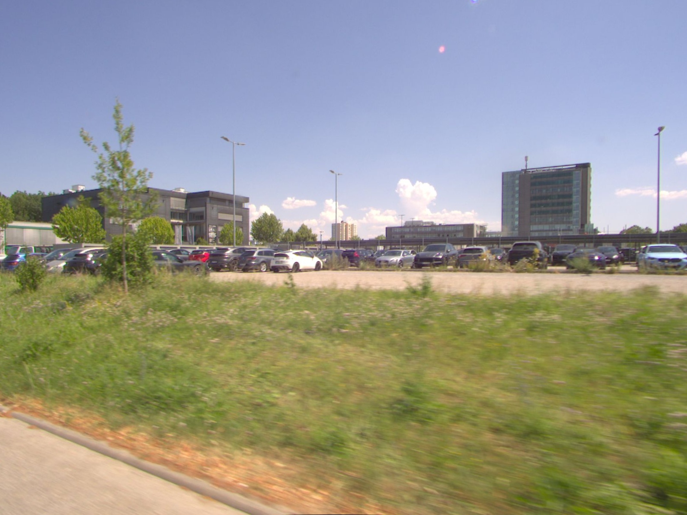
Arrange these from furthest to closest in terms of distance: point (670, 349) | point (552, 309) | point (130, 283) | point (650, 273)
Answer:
point (650, 273)
point (130, 283)
point (552, 309)
point (670, 349)

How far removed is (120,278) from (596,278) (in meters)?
18.1

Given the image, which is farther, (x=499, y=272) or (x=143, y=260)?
(x=499, y=272)

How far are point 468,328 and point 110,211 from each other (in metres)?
8.27

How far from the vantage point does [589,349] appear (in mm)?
5436

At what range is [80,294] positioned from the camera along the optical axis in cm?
1031

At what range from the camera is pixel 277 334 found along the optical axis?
6918mm

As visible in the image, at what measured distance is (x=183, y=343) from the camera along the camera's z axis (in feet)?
22.0

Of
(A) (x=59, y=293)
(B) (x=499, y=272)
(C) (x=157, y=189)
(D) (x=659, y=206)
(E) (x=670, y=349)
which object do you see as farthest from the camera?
(D) (x=659, y=206)

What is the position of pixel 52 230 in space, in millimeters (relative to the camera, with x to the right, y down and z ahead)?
(-50489, -4556, 72015)

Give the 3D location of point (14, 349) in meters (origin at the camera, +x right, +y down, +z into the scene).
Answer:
(-4.48, 1.21, 5.60)

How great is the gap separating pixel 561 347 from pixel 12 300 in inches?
536

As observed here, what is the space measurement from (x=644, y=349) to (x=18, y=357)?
7.87 m

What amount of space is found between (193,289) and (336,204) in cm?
4008

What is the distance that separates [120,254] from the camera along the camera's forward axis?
36.2ft

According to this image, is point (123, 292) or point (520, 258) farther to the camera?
point (520, 258)

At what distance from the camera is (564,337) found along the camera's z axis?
5.93m

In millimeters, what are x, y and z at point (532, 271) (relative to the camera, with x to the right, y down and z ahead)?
(10035, 717, 22626)

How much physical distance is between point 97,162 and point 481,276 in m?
17.1

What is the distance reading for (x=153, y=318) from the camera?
792 cm

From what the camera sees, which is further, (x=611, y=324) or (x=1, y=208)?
(x=1, y=208)

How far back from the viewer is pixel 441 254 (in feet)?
88.1

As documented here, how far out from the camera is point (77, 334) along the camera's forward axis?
6719 mm
